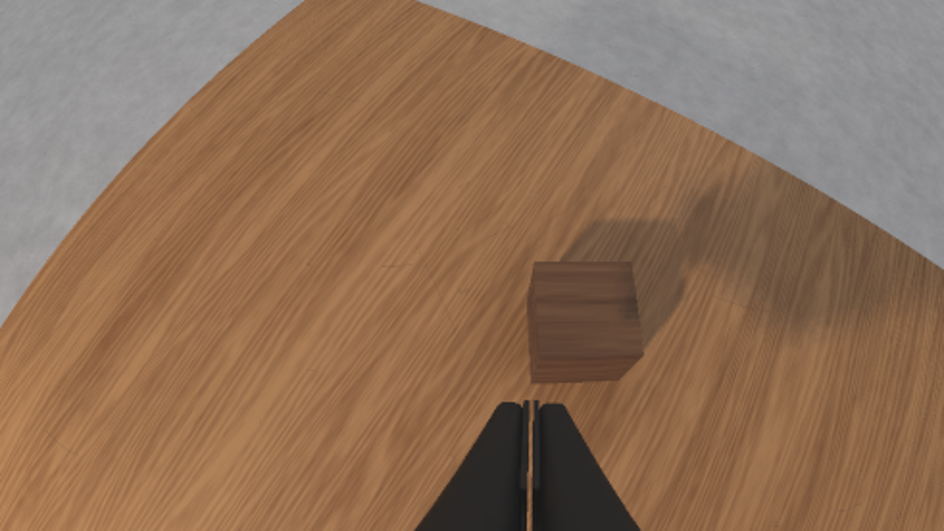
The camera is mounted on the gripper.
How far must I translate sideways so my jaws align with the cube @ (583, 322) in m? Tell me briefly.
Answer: Around 0.018 metres to the right.
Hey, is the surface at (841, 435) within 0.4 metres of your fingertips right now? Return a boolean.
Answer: True
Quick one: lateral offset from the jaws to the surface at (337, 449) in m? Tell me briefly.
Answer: About 0.079 metres to the left.
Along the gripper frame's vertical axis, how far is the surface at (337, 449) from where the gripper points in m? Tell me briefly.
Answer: About 0.056 metres down.
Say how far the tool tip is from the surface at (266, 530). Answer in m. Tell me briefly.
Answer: About 0.140 metres from the surface at (266, 530).
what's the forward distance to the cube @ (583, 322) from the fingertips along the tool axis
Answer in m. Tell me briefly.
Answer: About 0.072 metres, forward only.
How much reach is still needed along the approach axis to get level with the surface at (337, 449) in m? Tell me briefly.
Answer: Approx. 0.062 metres.
